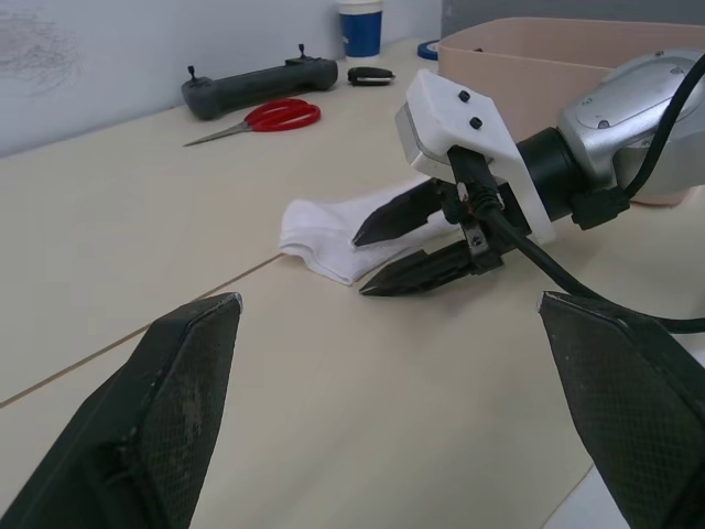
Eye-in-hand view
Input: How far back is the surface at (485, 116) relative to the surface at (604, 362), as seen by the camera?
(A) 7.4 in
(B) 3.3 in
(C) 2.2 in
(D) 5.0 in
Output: (D) 5.0 in
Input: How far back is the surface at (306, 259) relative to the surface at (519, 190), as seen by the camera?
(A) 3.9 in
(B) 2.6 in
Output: (A) 3.9 in
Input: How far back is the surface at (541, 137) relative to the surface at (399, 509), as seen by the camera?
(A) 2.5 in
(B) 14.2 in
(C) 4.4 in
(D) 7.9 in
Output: (A) 2.5 in
